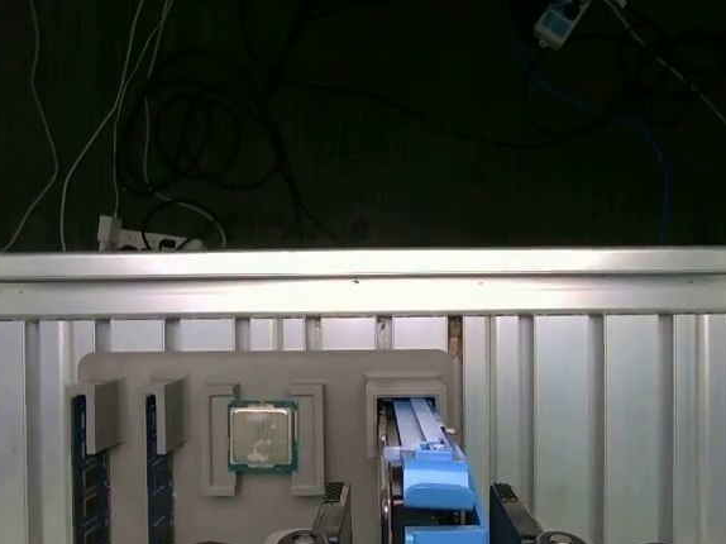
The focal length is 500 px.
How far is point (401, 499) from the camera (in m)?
0.127
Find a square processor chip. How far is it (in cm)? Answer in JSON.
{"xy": [262, 438], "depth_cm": 26.0}
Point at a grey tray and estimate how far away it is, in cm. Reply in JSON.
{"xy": [326, 372], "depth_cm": 27.2}
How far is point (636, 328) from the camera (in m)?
0.281
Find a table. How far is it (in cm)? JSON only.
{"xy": [616, 381], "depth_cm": 28.2}
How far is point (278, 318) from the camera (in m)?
0.281
